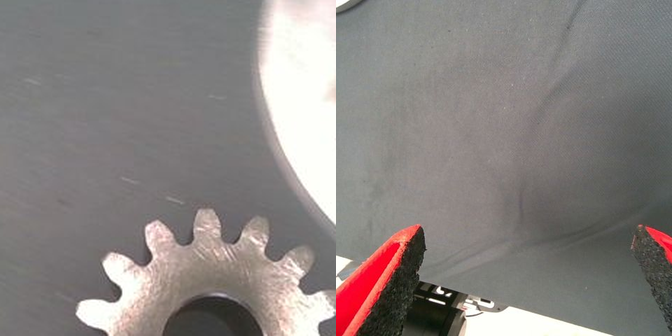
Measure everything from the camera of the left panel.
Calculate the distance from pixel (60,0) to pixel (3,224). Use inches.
~2.4 in
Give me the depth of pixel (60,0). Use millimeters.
The camera is 154 mm from pixel (60,0).
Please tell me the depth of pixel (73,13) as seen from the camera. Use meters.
I'd say 0.153 m.
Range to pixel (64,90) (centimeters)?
Estimated at 14.6 cm.
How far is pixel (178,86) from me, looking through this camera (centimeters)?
15.0 cm.
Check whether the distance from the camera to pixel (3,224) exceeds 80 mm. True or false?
true
